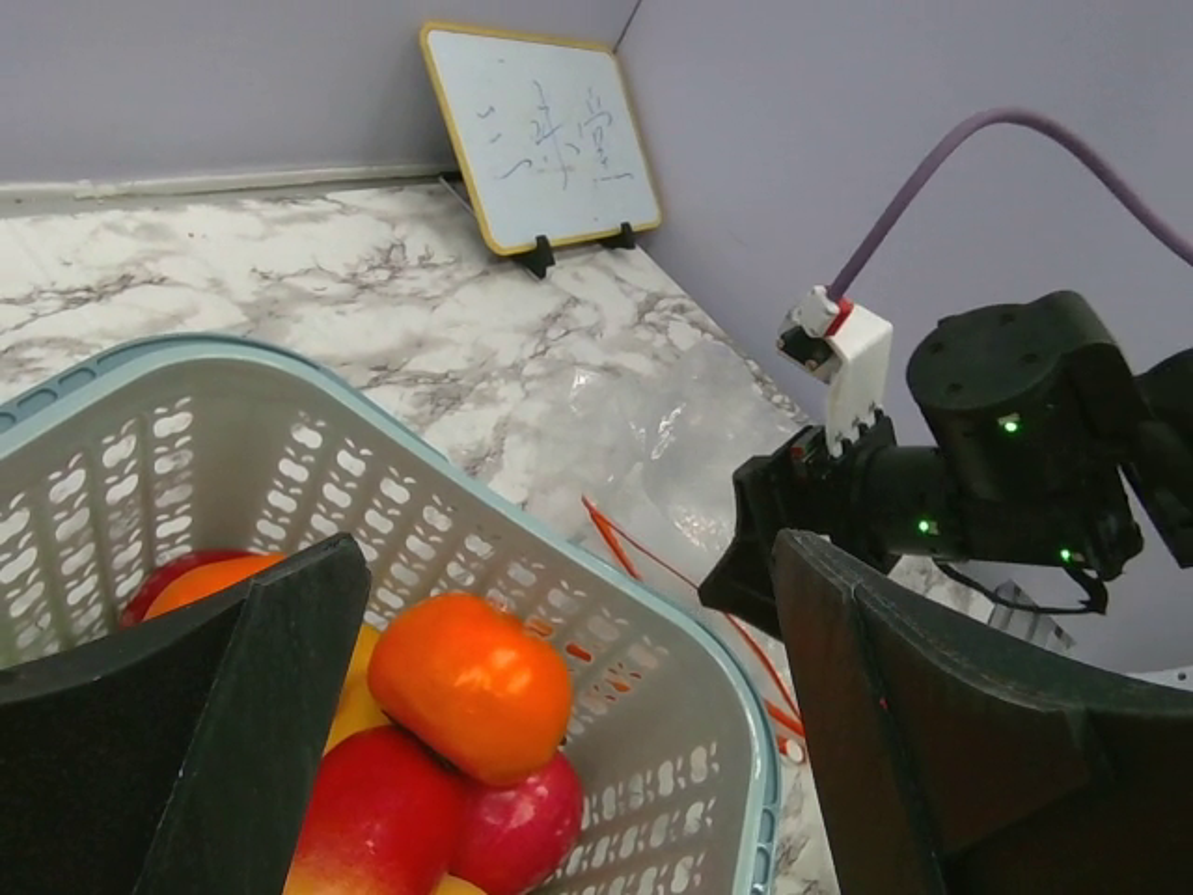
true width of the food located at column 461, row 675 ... 57 millimeters
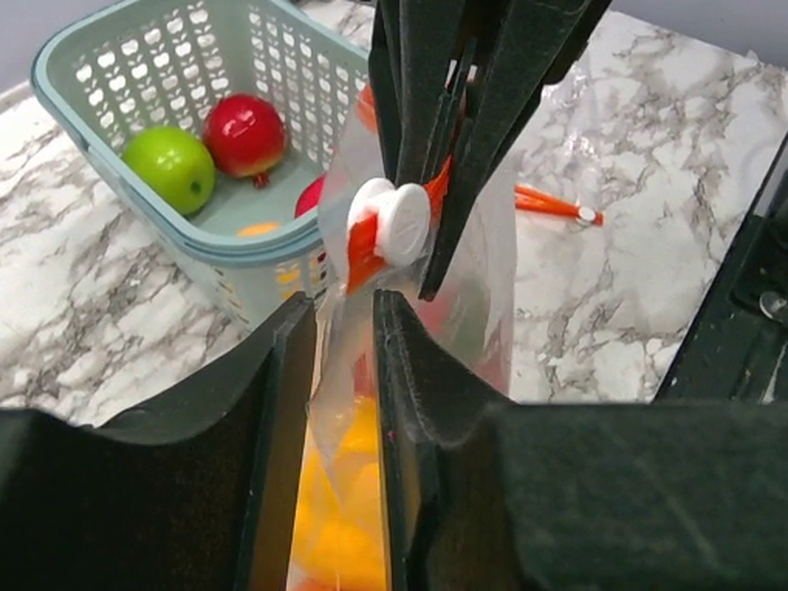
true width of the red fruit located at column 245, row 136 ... 75 millimeters
